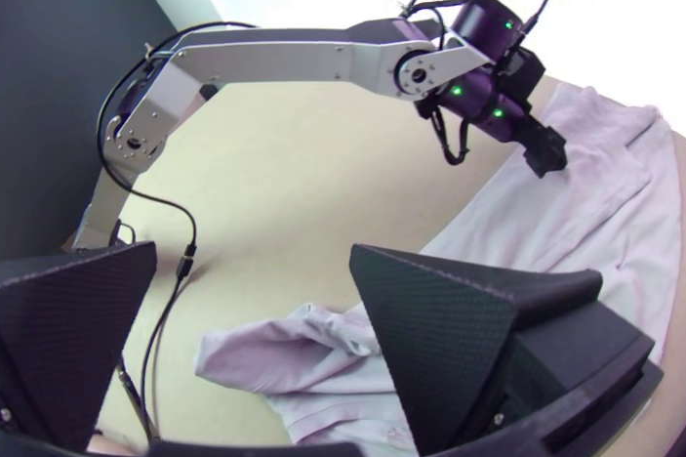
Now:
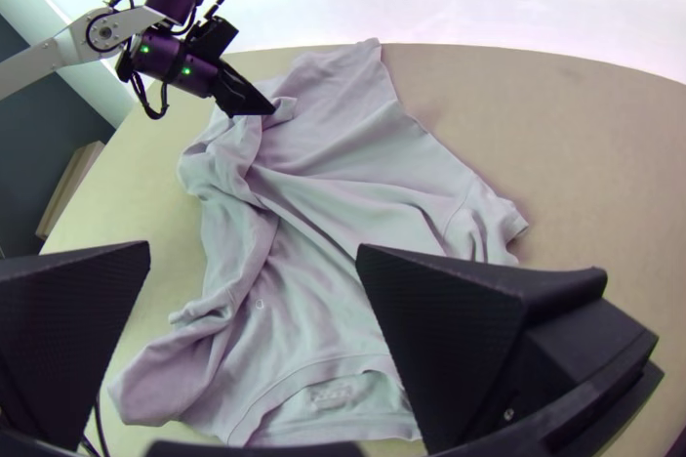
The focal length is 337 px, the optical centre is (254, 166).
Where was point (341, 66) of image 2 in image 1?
hidden
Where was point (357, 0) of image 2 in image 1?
hidden
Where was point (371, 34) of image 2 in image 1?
hidden
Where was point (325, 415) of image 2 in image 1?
hidden
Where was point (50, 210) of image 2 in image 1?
hidden
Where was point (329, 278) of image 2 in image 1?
hidden
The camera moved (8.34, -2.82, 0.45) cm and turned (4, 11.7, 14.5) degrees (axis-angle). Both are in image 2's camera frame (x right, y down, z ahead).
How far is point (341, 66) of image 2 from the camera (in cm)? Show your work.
Same point in image 1: hidden, so can't triangulate
Depth ≈ 50.7 cm
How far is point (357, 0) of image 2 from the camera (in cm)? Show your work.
Same point in image 1: hidden, so can't triangulate
Depth ≈ 48.4 cm
